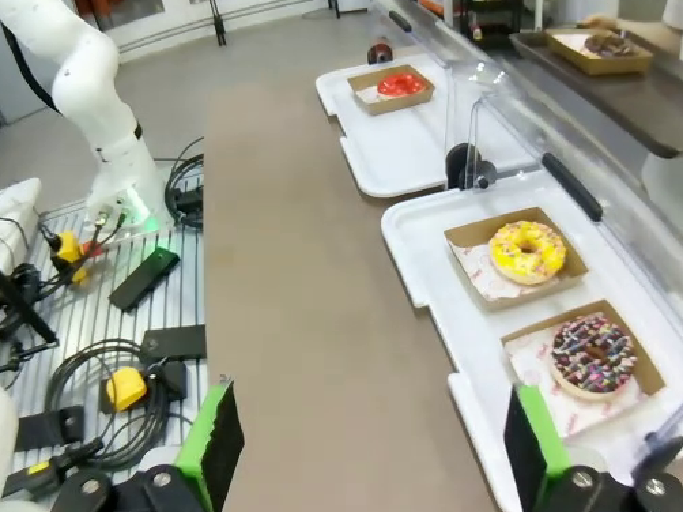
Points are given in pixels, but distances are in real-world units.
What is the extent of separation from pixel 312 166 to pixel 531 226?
0.39 meters

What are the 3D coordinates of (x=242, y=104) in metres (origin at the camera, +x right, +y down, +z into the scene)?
(-0.219, -0.335, 1.041)

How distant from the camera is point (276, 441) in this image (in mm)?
491

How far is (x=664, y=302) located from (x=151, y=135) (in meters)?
3.01

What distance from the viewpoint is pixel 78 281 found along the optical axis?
92.3 cm

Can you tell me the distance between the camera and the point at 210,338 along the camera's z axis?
0.60 meters

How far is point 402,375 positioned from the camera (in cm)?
52.7

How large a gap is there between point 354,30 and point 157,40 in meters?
1.86

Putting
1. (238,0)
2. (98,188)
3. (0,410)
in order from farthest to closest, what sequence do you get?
(238,0), (98,188), (0,410)

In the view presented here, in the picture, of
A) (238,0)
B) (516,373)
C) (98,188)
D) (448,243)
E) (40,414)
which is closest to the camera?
(516,373)

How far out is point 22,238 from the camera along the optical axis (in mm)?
987

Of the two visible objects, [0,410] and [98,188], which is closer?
[0,410]

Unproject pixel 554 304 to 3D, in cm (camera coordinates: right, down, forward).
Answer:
(25.2, 5.7, 54.6)

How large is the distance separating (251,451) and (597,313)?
0.41m

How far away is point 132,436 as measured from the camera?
65.9cm

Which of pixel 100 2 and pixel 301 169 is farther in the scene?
pixel 100 2

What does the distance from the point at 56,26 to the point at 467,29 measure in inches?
122.64

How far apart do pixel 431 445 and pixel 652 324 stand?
0.993 feet

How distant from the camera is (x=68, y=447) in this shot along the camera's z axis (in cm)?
64.0

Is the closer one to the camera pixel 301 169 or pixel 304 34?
pixel 301 169

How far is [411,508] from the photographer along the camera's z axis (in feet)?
1.38

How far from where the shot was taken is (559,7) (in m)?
3.24

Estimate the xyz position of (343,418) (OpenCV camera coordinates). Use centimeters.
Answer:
(0.2, 17.1, 50.1)
